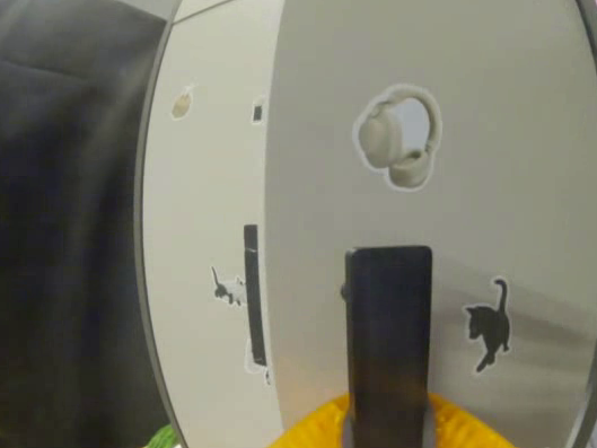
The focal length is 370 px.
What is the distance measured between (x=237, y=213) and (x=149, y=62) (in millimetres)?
868

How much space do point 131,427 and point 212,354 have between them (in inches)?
29.48

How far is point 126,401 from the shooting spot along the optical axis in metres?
0.830

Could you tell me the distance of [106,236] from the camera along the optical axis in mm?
853

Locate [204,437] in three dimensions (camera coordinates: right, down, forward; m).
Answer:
(-0.157, 0.335, 0.429)

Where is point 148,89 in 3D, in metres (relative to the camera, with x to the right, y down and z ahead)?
(-0.221, -0.210, 0.451)

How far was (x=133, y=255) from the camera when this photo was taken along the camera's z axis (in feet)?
3.031

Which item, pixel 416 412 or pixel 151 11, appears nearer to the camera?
pixel 416 412

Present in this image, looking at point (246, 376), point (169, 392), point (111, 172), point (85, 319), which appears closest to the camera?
point (246, 376)

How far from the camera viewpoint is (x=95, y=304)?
0.809m

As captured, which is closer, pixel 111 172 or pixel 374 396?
pixel 374 396

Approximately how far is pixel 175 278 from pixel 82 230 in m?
0.549

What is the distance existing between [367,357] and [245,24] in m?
0.432

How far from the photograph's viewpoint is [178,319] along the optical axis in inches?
16.53

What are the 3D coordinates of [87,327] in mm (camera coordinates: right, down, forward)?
(-554, 272, 778)

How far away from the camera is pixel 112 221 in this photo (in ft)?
2.853

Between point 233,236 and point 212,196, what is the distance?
55 millimetres

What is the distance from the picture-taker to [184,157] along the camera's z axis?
407 millimetres

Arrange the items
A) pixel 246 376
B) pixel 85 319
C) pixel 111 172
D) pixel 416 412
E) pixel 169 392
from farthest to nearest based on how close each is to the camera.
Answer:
pixel 111 172 > pixel 85 319 > pixel 169 392 > pixel 246 376 > pixel 416 412

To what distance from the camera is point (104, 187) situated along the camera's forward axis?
2.779 feet

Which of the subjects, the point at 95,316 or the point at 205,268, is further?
the point at 95,316

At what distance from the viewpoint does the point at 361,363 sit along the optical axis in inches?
4.18

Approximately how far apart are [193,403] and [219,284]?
211 millimetres
